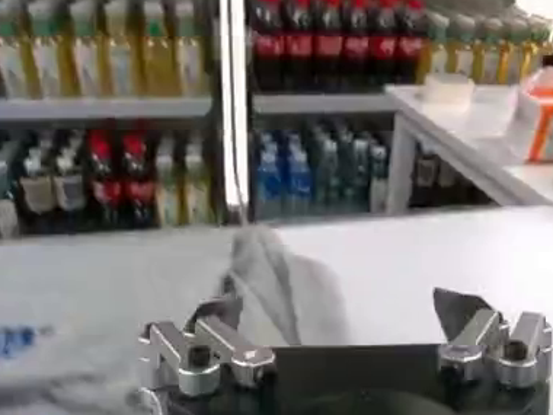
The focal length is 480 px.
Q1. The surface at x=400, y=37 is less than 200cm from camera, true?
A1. Yes

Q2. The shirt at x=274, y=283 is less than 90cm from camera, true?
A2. Yes

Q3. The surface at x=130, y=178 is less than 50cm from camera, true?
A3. No

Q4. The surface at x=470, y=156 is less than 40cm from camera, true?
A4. No

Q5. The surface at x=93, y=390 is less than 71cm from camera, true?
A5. Yes

